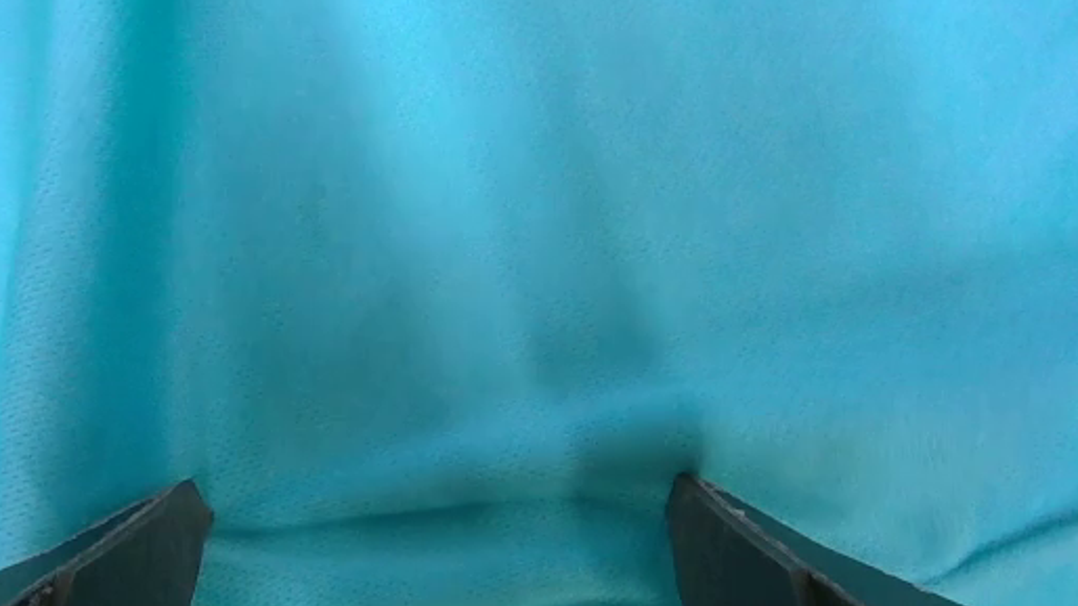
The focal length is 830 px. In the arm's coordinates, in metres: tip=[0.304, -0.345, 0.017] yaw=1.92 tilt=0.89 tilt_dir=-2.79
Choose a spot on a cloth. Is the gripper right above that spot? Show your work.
Cloth: pixel (437, 221)
Going straight down, the gripper lands at: (432, 503)
Gap right in the picture ≈ 0.001 m
Gap up in the picture ≈ 0.052 m
Picture right, in the arm's axes = (cos(yaw), sin(yaw)) = (cos(1.92), sin(1.92)) = (-0.342, 0.940)
Picture up, in the arm's axes = (-sin(yaw), cos(yaw)) = (-0.940, -0.342)
Move = gap right × picture right + gap up × picture up = 0.001 × (-0.342, 0.940) + 0.052 × (-0.940, -0.342) = (-0.049, -0.017) m
New position = tip + move = (0.304, -0.345) + (-0.049, -0.017) = (0.255, -0.362) m
Distance to move = √((-0.049)² + (-0.017)²) = 0.052 m
Lined up (within 0.02 m)? 0.052 ≥ 0.02, so no
